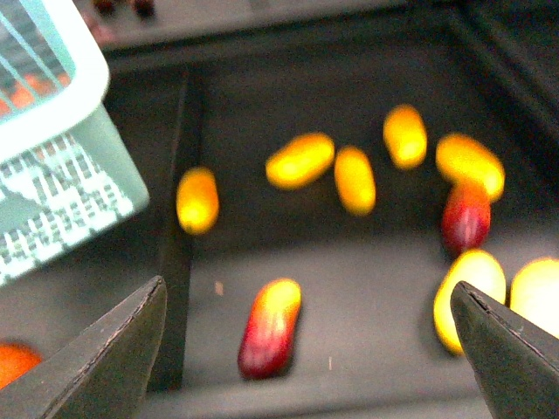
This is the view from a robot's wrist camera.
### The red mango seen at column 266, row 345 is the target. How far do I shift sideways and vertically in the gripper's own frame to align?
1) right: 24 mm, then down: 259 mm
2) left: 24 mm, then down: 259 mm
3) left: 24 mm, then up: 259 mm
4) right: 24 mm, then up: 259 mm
2) left: 24 mm, then down: 259 mm

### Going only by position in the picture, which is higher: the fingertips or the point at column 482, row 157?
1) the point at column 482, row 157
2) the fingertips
1) the point at column 482, row 157

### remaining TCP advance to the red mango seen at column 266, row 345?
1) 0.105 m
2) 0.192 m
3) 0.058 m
2) 0.192 m

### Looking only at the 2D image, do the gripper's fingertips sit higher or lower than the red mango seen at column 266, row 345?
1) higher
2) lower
1) higher

